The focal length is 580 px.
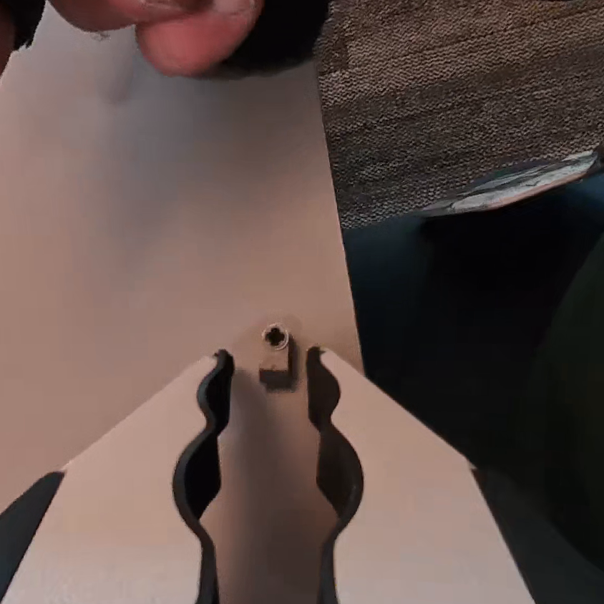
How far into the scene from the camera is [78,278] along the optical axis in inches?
6.82

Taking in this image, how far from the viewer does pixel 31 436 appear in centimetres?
15.8

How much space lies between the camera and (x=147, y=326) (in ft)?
0.542

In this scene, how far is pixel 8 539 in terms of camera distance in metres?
0.073

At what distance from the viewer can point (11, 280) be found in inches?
6.92
